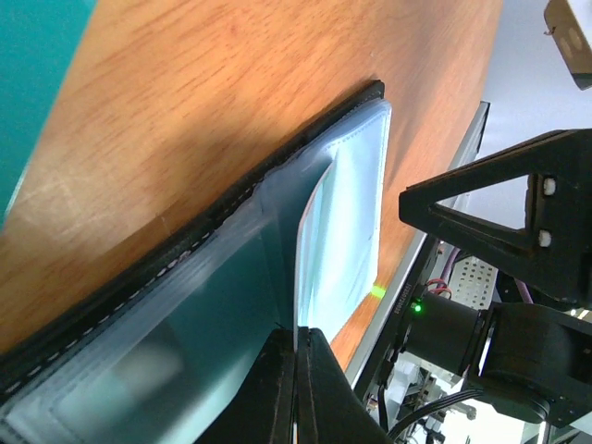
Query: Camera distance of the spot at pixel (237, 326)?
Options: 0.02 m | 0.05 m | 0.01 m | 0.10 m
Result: 0.10 m
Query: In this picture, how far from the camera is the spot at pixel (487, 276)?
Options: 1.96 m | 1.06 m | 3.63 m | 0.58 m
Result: 0.58 m
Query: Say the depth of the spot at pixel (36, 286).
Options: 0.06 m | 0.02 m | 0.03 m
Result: 0.06 m
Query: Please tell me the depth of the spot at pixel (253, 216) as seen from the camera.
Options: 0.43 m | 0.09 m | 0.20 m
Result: 0.09 m
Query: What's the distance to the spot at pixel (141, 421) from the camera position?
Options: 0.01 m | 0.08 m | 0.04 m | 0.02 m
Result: 0.08 m
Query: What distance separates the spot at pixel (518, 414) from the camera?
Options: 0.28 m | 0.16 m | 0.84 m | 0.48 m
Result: 0.28 m
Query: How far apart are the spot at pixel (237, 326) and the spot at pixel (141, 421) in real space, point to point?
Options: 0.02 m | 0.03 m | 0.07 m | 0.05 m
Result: 0.03 m
